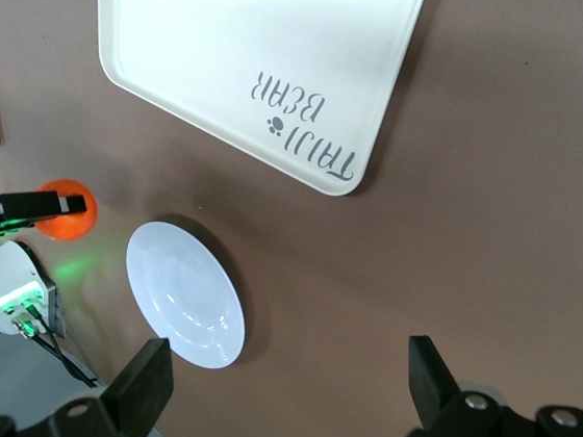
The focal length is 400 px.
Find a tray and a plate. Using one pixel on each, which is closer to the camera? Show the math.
Tray: at (272, 46), depth ~ 38.5 cm
Plate: at (184, 293), depth ~ 57.2 cm
Compare the depths: 38.5 < 57.2
Closer to the camera: tray
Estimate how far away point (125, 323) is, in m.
0.726
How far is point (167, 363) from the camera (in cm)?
14.3
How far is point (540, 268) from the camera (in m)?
0.322
